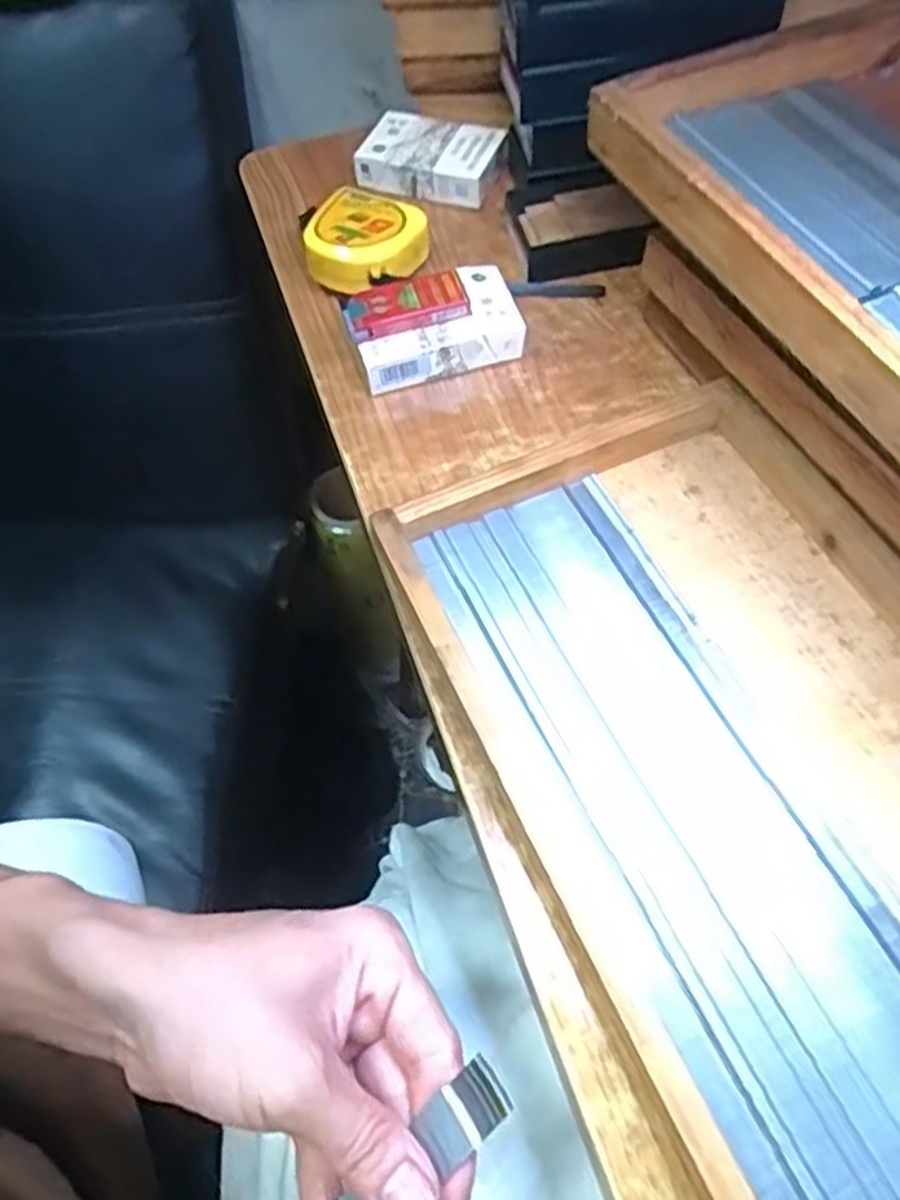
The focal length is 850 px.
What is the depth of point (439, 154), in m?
0.550
